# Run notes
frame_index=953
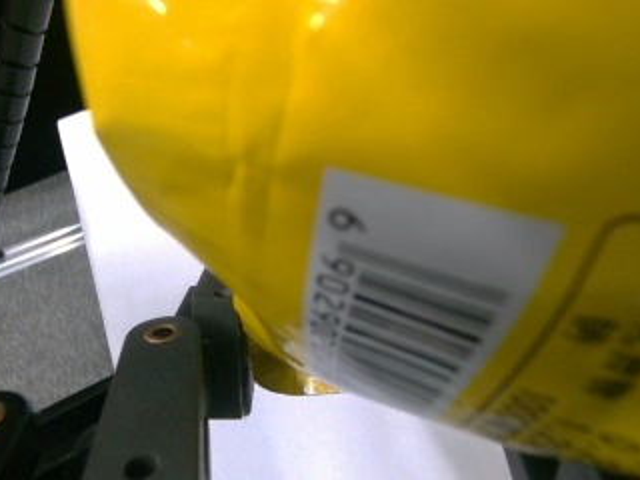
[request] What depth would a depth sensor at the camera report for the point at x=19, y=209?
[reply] The z-distance from the camera to the point at x=19, y=209 is 119.8 cm.
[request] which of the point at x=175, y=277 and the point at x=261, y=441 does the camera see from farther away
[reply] In terms of distance to the camera, between the point at x=175, y=277 and the point at x=261, y=441 the larger belongs to the point at x=175, y=277.
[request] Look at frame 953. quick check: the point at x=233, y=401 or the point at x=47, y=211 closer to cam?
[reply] For the point at x=233, y=401 versus the point at x=47, y=211, closer to the camera is the point at x=233, y=401.
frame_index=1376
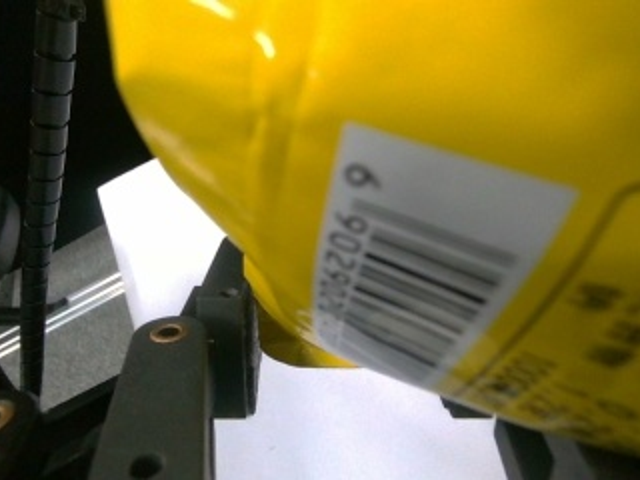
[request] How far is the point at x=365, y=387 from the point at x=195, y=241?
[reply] The real-world distance between the point at x=365, y=387 and the point at x=195, y=241 is approximately 15.4 cm.
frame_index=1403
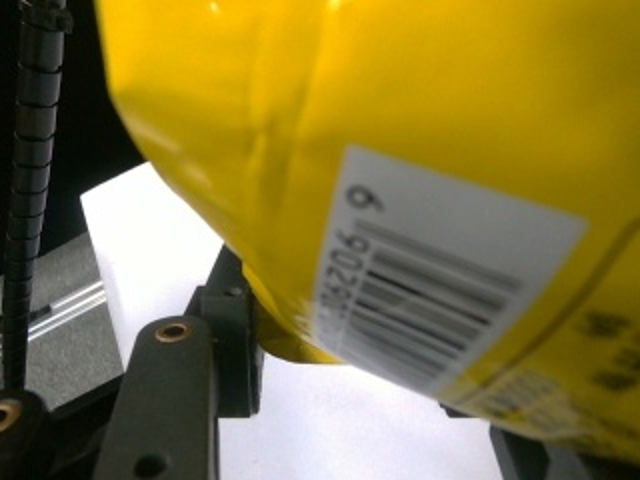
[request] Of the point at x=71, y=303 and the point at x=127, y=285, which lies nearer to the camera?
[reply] Comparing the point at x=71, y=303 and the point at x=127, y=285, the smaller distance from the camera belongs to the point at x=127, y=285.
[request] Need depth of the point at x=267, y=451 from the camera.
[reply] The point at x=267, y=451 has a depth from the camera of 19.6 cm.
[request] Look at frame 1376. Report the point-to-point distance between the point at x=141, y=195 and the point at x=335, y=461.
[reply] The point at x=335, y=461 lies at a distance from the point at x=141, y=195 of about 25.1 cm.
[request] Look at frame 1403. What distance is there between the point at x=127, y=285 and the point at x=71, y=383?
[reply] The distance separating the point at x=127, y=285 and the point at x=71, y=383 is roughly 92.6 cm.
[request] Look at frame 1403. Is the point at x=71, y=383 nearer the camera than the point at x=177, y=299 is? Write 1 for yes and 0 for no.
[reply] 0
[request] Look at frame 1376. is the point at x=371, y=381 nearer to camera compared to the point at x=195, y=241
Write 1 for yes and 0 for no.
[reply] 1
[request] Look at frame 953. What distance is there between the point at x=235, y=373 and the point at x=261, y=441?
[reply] A string stretched from the point at x=235, y=373 to the point at x=261, y=441 would measure 10.5 cm.
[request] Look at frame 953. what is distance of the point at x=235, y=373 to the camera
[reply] Seen from the camera, the point at x=235, y=373 lies at a depth of 8.6 cm.
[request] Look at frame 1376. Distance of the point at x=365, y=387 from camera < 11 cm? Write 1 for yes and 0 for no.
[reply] 0
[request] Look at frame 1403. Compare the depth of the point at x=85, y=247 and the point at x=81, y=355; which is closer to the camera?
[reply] Between the point at x=85, y=247 and the point at x=81, y=355, the one closer to the camera is the point at x=81, y=355.
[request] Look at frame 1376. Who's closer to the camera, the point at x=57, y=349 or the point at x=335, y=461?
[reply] Between the point at x=57, y=349 and the point at x=335, y=461, the one more in the foreground is the point at x=335, y=461.
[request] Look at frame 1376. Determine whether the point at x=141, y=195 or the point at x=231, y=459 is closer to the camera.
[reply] The nearer to the camera, of the point at x=141, y=195 and the point at x=231, y=459, is the point at x=231, y=459.
